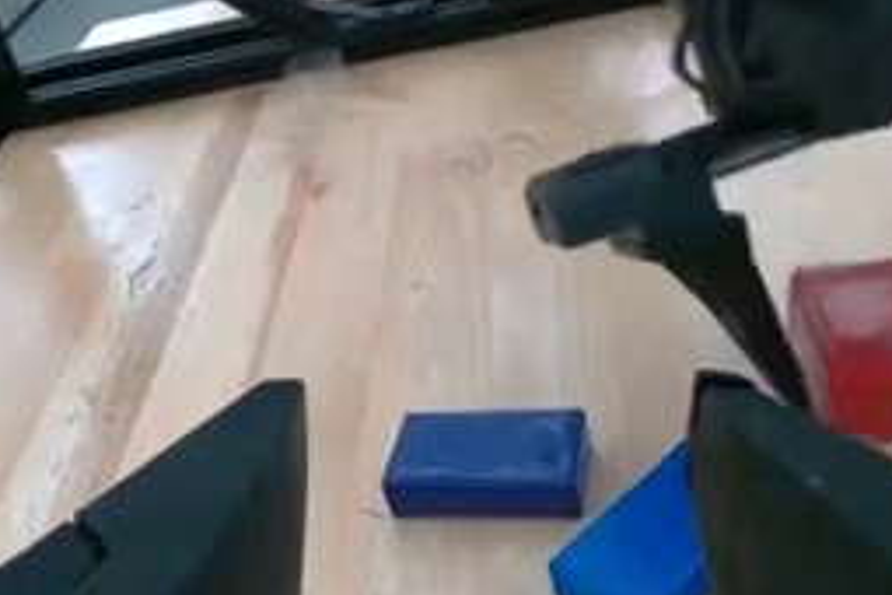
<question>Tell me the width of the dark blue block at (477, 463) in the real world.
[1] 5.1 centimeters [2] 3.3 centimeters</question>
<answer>2</answer>
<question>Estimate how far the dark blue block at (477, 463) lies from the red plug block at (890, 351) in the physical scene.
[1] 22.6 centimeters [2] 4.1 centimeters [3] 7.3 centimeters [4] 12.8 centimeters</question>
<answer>4</answer>
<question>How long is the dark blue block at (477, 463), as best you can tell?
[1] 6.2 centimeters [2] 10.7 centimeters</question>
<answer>1</answer>
